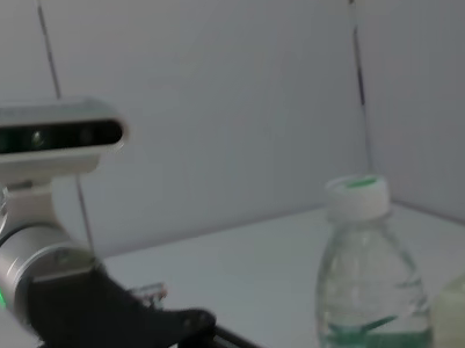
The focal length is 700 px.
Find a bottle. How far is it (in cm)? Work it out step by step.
Position in the image: (371, 298)
Edge pixels: (317, 327), (428, 314)
Size in the image = √((428 - 317)² + (327 - 314)²) = 112 px
Actual size ≈ 5.6 cm
Distance = focal length × actual size / size in the image = 700 × 5.6 / 112 = 35.0 cm
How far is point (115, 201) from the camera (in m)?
0.90
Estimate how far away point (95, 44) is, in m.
0.85
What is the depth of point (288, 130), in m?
0.94
